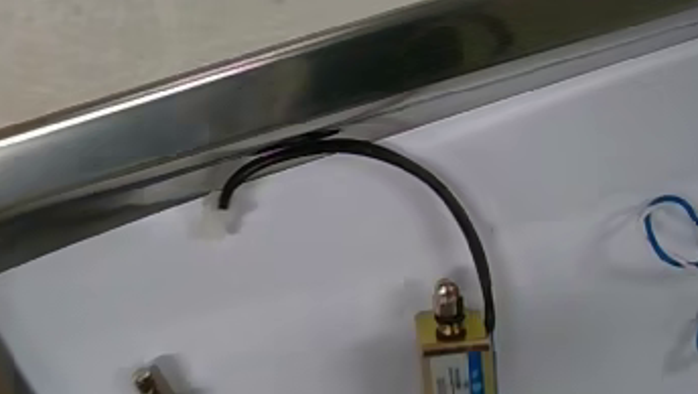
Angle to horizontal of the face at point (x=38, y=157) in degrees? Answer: 1
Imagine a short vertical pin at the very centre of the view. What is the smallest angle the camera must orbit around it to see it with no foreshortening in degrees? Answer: 75
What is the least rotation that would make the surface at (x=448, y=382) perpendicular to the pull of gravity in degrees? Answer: 3
